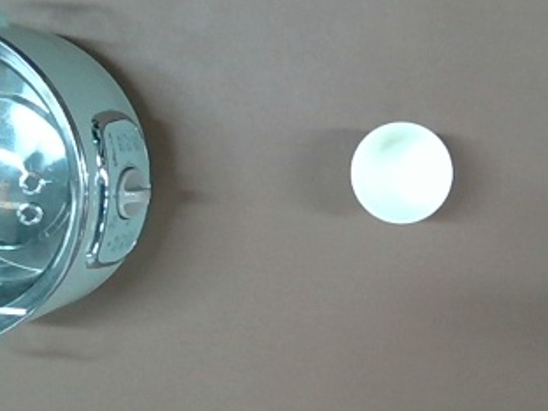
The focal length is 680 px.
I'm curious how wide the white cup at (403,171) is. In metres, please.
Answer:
It measures about 0.077 metres.
